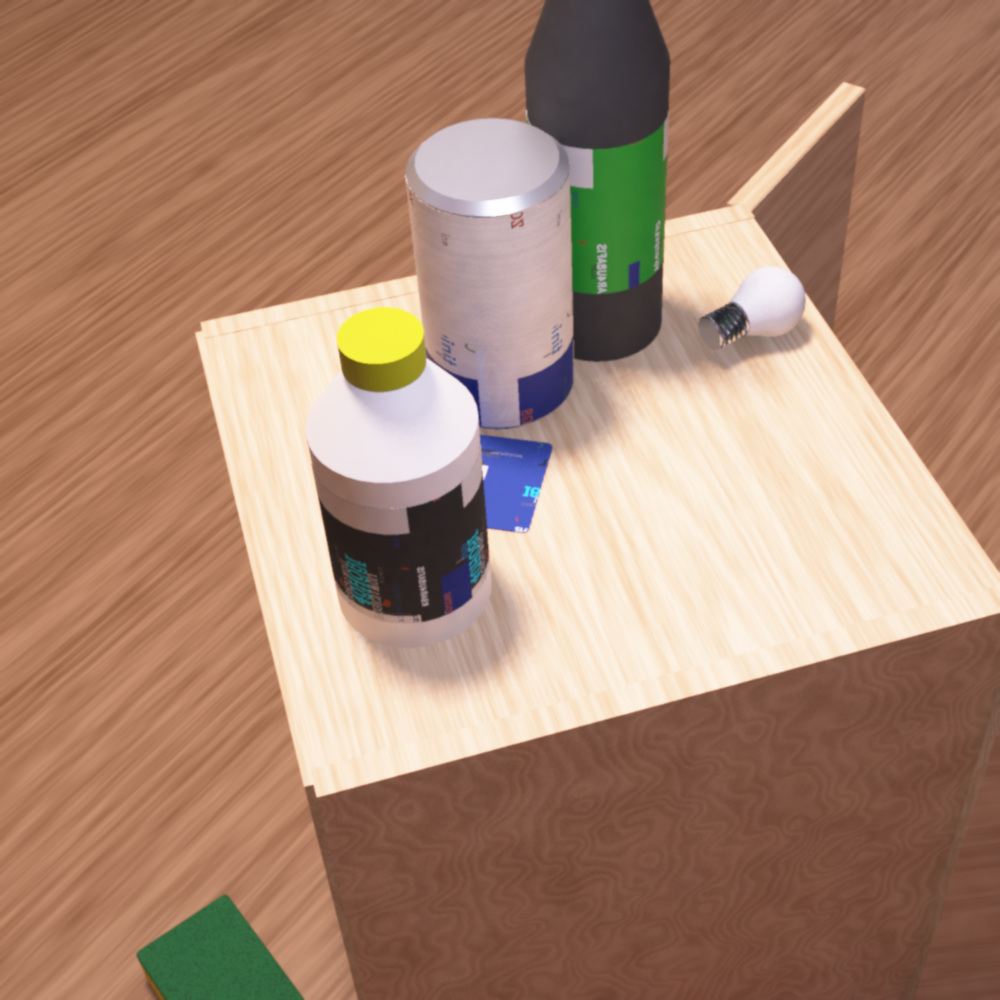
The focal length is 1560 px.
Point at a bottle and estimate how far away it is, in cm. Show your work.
Location: (400, 486)
Endpoints: (317, 492), (481, 461)
Apparent size = sqrt((481 - 317)**2 + (492 - 461)**2) = 167 px
Physical size ~ 6.0 cm
Distance = focal length * physical size / apparent size = 1560 * 6.0 / 167 = 56.0 cm
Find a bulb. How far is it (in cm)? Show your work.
Location: (756, 308)
Endpoints: (701, 317), (804, 293)
Apparent size = sqrt((804 - 701)**2 + (317 - 293)**2) = 106 px
Physical size ~ 4.8 cm
Distance = focal length * physical size / apparent size = 1560 * 4.8 / 106 = 70.6 cm
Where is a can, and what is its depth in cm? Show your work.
Location: (496, 265)
Endpoints: (486, 119), (494, 428)
Apparent size = sqrt((494 - 486)**2 + (428 - 119)**2) = 309 px
Physical size ~ 13.2 cm
Distance = focal length * physical size / apparent size = 1560 * 13.2 / 309 = 66.6 cm
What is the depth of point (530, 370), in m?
0.66
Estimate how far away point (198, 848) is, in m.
1.13
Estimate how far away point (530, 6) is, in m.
1.95
